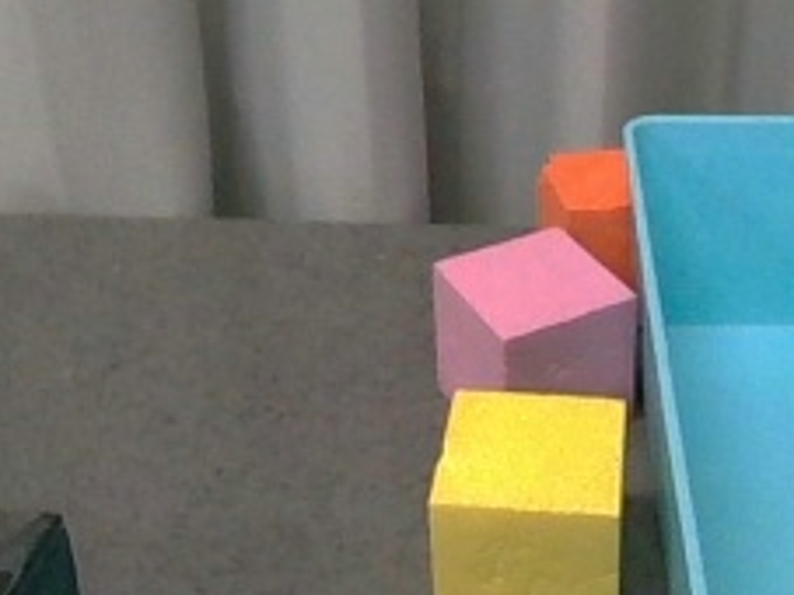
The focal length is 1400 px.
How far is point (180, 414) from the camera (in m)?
0.577
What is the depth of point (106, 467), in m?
0.545
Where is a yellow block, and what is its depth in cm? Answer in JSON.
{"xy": [522, 505], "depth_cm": 42.9}
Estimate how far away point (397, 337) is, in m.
0.626
